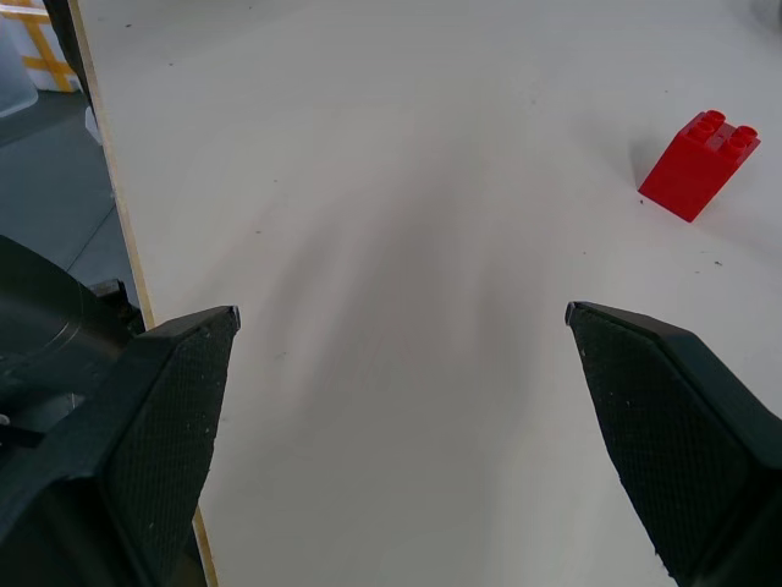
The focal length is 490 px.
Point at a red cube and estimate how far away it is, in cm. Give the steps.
Location: (698, 163)
Endpoints: (672, 140), (724, 184)
Size in pixels = sqrt((724 - 672)^2 + (184 - 140)^2) = 68 px
Physical size ≈ 3.1 cm
Distance = focal length * physical size / size in pixels = 490 * 3.1 / 68 = 22.3 cm
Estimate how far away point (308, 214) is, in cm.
22.3
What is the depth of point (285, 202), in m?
0.227
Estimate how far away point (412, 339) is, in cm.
18.6
